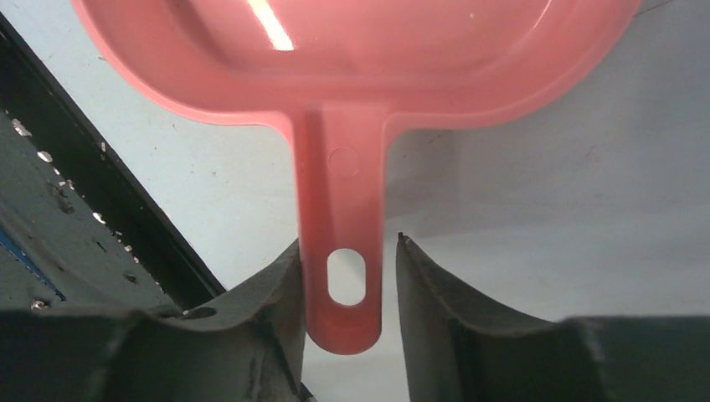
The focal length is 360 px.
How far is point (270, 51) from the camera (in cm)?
11.7
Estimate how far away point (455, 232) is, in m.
0.152
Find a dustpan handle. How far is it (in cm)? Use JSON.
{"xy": [336, 140], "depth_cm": 9.8}
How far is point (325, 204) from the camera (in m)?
0.105
